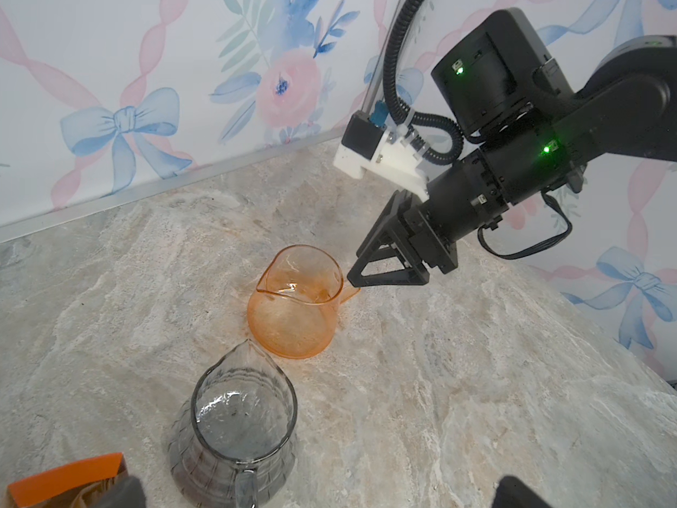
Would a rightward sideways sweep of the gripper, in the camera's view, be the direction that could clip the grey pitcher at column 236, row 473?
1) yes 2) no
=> 2)
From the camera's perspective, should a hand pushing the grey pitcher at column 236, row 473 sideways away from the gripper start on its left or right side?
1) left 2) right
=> 2)
